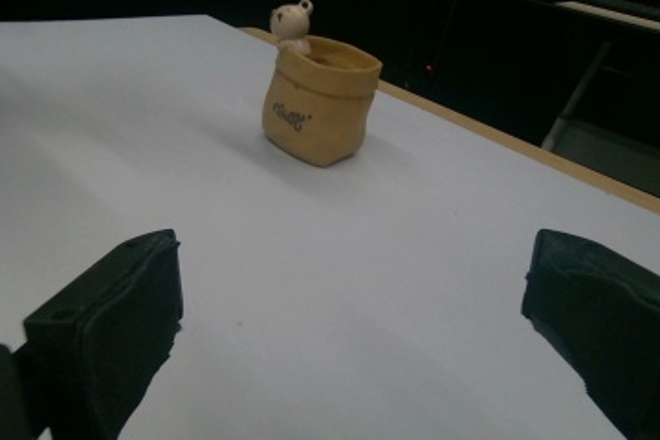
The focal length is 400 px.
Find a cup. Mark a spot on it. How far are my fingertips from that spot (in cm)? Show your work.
Where the fingertips would meet: at (351, 243), depth: about 11.2 cm
Cup: at (319, 99), depth: about 28.0 cm
Forward = object depth - fingertip depth = 28.0 - 11.2 = 16.8 cm
Right of the fingertips: about -0.9 cm
Down from the fingertips: about -9.1 cm
Distance = sqrt(forward^2 + right^2 + down^2) = sqrt(16.8^2 + (-0.9)^2 + (-9.1)^2) = 19.1 cm
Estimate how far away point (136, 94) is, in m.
0.361
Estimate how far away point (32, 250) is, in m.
0.198
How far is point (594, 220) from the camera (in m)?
0.320
